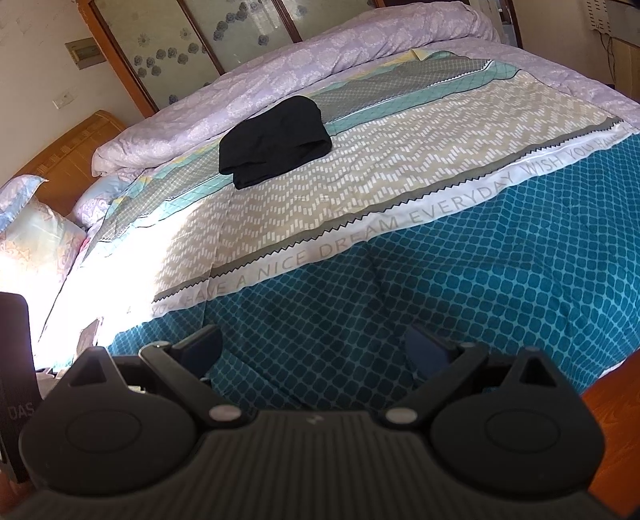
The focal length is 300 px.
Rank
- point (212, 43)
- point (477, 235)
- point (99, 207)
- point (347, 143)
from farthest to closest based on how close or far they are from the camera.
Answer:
point (212, 43) > point (99, 207) > point (347, 143) > point (477, 235)

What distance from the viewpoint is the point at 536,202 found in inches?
9.65

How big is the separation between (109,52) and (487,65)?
8.512ft

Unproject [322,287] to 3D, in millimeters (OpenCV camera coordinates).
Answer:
(8, 28, 289)

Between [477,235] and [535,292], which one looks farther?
[477,235]

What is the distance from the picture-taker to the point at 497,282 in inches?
8.06

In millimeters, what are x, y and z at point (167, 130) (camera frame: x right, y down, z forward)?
(-660, -574, 1139)

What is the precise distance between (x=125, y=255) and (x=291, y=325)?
52.8 cm

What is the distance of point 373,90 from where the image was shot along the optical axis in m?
0.632

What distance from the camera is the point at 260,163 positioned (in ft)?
1.690

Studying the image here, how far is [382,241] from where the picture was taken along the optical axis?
0.972 feet

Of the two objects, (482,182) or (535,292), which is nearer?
(535,292)

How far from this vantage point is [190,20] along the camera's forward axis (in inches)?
61.85

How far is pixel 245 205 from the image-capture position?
1.589 feet

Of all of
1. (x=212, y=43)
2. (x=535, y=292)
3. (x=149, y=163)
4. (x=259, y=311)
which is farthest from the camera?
(x=212, y=43)

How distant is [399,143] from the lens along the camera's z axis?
43.0 centimetres

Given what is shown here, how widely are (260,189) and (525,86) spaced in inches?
22.46

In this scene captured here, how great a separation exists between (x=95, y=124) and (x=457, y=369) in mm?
2153

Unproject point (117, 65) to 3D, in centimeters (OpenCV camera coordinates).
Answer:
(-159.2, -156.1, 163.5)

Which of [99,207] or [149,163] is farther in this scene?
[149,163]

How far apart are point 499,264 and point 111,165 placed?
147.9cm

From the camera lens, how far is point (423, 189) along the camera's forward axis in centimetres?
32.9

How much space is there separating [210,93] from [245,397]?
145.9 centimetres
